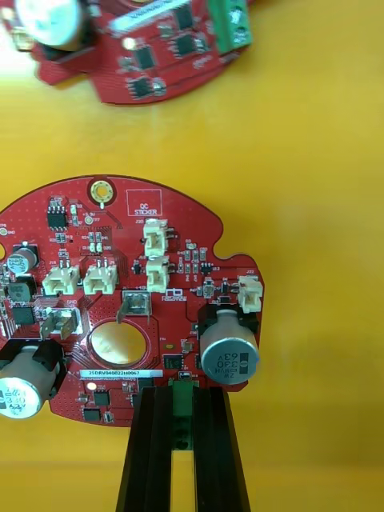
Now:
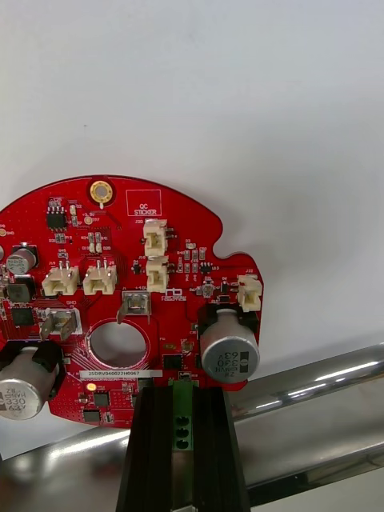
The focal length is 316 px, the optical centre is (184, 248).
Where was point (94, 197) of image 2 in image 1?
moved
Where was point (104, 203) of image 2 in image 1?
moved
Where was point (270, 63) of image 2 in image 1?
out of view
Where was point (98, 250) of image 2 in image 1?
moved
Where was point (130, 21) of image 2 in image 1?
out of view
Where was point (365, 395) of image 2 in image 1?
out of view
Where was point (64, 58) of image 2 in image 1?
out of view
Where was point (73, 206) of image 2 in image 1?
moved
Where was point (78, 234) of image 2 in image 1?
moved
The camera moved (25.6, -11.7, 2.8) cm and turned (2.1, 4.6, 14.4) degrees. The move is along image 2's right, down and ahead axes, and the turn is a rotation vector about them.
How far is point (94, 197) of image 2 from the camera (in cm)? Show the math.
Same point in image 1: it moved, so can't triangulate
Estimated depth ≈ 8.3 cm
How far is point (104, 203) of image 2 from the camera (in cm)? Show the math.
Same point in image 1: it moved, so can't triangulate
Estimated depth ≈ 8.5 cm
